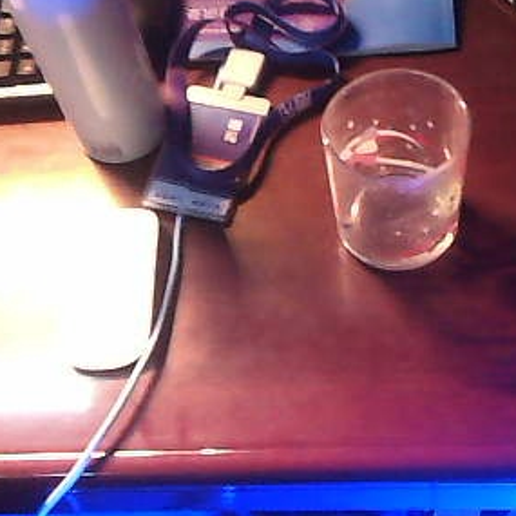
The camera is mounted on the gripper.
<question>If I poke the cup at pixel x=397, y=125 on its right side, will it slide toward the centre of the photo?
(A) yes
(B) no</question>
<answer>A</answer>
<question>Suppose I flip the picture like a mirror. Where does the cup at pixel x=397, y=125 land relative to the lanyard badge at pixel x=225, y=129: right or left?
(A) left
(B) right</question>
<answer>A</answer>
